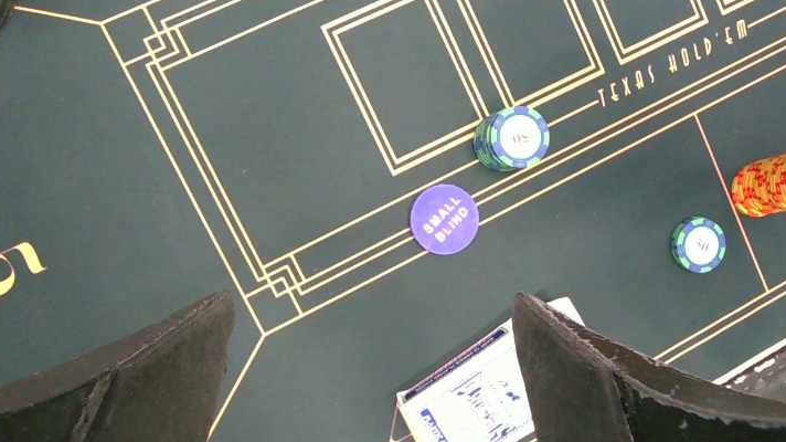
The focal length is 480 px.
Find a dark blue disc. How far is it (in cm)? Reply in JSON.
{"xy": [445, 219], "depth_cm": 31.9}
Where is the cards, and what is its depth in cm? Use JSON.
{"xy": [475, 408], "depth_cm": 31.0}
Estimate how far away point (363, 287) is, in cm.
31.7
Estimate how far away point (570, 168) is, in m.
0.335
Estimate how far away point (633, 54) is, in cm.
33.9
